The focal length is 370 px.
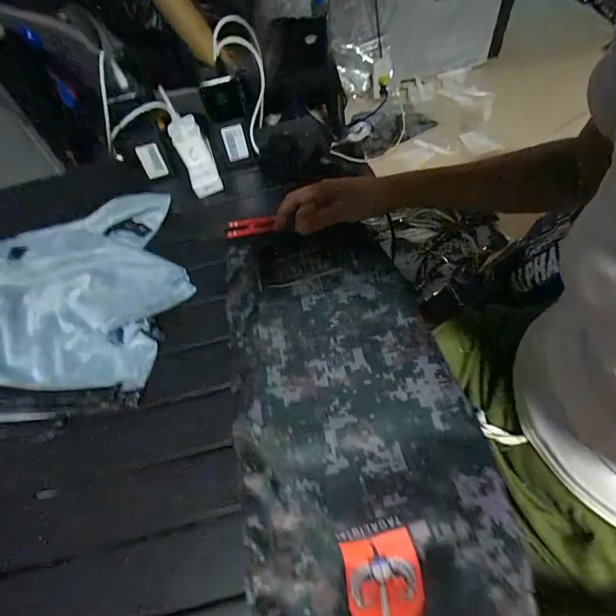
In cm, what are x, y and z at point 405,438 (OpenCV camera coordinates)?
(8.7, 11.6, 32.8)

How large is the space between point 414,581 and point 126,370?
1.090 ft

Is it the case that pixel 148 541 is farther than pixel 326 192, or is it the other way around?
pixel 326 192

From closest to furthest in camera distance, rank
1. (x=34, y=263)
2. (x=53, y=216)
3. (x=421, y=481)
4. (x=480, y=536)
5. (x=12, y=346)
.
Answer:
(x=480, y=536)
(x=421, y=481)
(x=12, y=346)
(x=34, y=263)
(x=53, y=216)

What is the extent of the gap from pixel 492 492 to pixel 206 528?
0.237 metres

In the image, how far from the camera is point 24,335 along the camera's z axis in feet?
1.390

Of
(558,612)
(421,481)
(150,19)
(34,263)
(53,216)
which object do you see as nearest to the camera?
(421,481)

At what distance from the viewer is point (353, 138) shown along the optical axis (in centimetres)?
124.8

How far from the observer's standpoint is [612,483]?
11.47 inches

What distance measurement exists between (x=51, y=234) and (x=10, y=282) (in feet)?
0.293

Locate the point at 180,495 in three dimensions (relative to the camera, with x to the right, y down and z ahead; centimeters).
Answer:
(-11.6, 17.1, 33.7)

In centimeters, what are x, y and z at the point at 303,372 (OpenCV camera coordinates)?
(-0.5, 6.4, 36.6)

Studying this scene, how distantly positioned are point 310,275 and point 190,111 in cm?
29.7

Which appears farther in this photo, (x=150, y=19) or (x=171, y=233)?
(x=150, y=19)

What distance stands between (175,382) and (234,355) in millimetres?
71

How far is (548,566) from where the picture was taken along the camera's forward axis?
34.1 cm

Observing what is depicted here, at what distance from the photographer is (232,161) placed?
1.877 feet

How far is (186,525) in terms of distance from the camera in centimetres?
32.4

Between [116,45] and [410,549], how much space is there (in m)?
1.404

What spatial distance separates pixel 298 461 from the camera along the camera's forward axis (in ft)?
1.068

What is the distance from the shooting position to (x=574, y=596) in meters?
0.336

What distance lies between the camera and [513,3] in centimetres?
133.8
